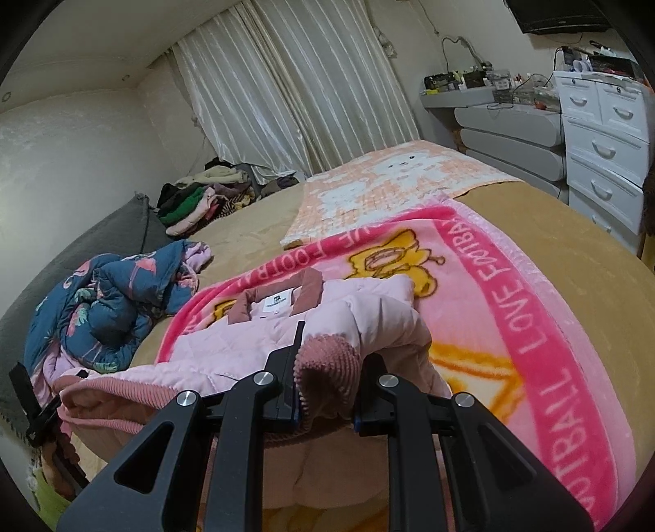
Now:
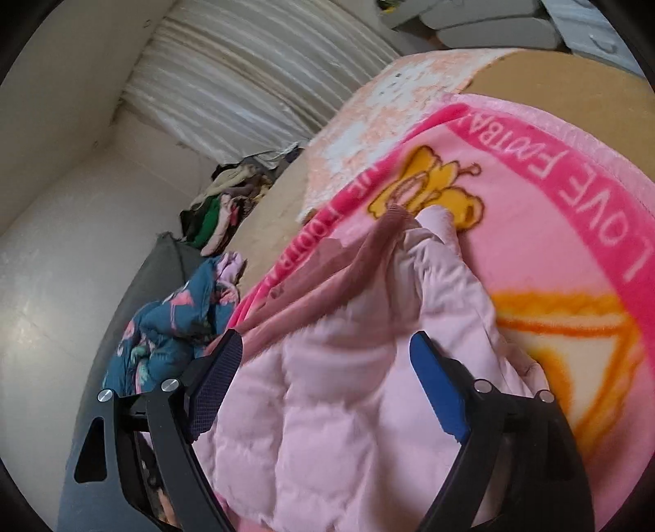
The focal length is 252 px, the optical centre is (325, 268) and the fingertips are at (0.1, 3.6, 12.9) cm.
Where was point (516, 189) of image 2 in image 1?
[463, 282]
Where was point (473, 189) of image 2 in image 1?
[434, 273]
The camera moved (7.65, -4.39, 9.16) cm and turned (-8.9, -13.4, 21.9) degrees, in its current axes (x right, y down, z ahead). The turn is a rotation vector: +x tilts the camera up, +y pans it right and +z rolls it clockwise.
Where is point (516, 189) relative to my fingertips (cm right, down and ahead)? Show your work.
Same point in image 1: (463, 282)
Lens distortion: too large to triangulate
Depth by eye ≈ 20.7 cm
Right of the camera ≈ 21.1 cm
Down from the camera ≈ -8.7 cm
Offset = (right, down, depth) − fingertips = (21.1, -8.7, 20.7) − (0.1, 3.6, 12.9) = (21.0, -12.3, 7.8) cm
Between the fingers? no
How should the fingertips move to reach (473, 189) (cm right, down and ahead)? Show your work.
Same point in image 1: (434, 273)
Lens distortion: too large to triangulate
Depth by eye ≈ 26.3 cm
Right of the camera ≈ 18.4 cm
Down from the camera ≈ -9.9 cm
Offset = (right, down, depth) − fingertips = (18.4, -9.9, 26.3) − (0.1, 3.6, 12.9) = (18.3, -13.5, 13.4) cm
Between the fingers? no
